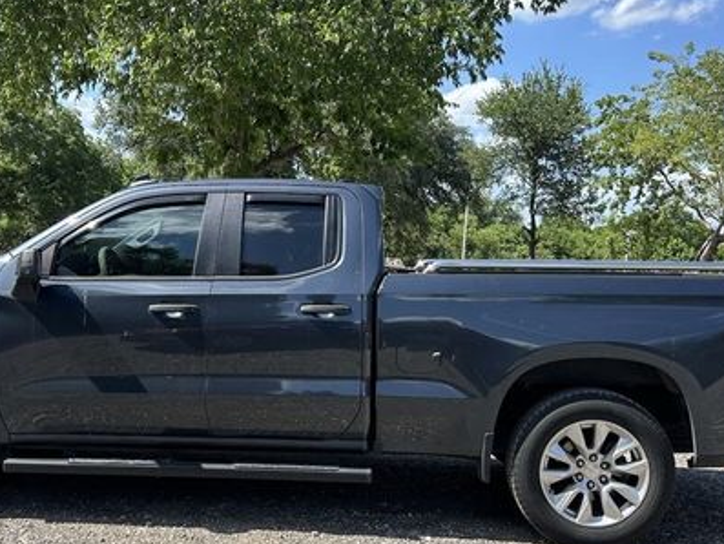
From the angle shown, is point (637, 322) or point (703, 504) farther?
point (703, 504)

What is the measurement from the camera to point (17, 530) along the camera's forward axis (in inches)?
199

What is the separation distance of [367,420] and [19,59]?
10.8 metres

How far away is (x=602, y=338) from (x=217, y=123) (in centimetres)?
935

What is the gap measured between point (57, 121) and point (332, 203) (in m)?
36.5

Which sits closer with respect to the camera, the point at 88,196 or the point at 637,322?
the point at 637,322

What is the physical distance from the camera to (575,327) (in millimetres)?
5035

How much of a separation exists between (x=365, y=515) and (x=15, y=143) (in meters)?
33.8

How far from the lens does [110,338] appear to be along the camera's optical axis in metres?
5.13

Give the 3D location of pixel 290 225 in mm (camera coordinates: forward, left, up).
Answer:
(5373, 410, 267)

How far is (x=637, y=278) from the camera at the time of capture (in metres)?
5.10

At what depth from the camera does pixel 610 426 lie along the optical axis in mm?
5068

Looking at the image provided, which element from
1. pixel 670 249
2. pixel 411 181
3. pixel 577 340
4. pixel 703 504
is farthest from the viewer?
pixel 670 249

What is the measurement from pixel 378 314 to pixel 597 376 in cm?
128

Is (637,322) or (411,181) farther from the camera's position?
(411,181)

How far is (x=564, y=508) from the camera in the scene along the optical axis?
5065 millimetres

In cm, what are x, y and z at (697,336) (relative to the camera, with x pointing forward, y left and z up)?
(505, -177, -34)

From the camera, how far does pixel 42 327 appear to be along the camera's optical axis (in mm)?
5146

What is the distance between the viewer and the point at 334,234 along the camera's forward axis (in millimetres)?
5316

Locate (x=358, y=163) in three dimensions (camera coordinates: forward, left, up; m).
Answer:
(14.70, 0.06, 1.70)

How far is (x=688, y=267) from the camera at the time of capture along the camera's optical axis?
5372 millimetres

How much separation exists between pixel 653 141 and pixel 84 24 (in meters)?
19.0

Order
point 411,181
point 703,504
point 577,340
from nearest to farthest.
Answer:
point 577,340 → point 703,504 → point 411,181
